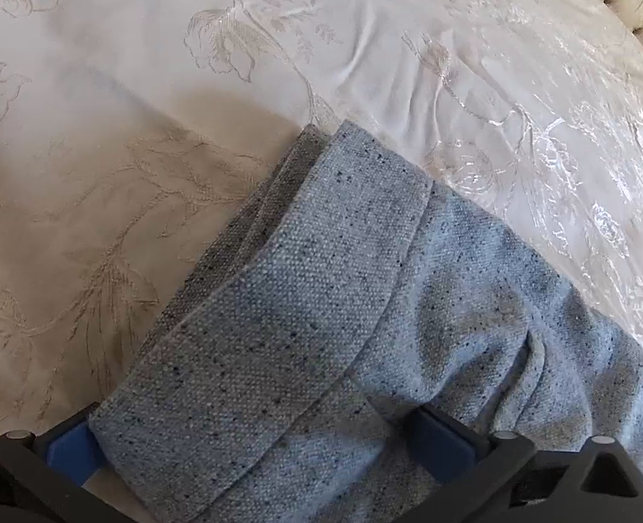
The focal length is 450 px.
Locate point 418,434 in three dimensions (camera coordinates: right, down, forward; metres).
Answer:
(0.028, 0.048, 0.118)

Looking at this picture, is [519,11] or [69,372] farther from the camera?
[519,11]

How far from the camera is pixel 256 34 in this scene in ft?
0.664

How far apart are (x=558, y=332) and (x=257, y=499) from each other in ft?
0.465

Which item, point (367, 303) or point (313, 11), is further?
point (313, 11)

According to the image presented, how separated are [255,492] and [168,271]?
6.9 centimetres

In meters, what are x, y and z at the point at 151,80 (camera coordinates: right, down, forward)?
(-0.065, -0.073, 0.158)

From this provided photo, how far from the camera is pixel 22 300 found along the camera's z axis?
0.105 m

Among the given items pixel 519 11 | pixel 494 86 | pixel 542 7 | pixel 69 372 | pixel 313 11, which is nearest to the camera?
pixel 69 372

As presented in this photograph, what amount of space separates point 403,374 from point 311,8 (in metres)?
0.220

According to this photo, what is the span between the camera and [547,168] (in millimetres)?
306

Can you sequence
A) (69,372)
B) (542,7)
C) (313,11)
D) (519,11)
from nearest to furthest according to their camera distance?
1. (69,372)
2. (313,11)
3. (519,11)
4. (542,7)

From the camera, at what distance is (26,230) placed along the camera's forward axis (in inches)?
4.46

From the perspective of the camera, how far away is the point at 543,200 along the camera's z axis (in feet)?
0.906

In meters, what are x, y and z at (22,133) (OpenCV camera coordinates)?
(-0.100, -0.047, 0.124)

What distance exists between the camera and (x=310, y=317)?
0.384 feet

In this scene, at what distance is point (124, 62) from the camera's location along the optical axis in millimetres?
157

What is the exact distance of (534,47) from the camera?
51.5cm

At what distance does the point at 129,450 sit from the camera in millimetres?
97

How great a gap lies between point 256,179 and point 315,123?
0.156 ft

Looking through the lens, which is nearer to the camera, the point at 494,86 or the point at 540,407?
the point at 540,407

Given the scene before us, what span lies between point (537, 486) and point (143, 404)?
9.4 cm
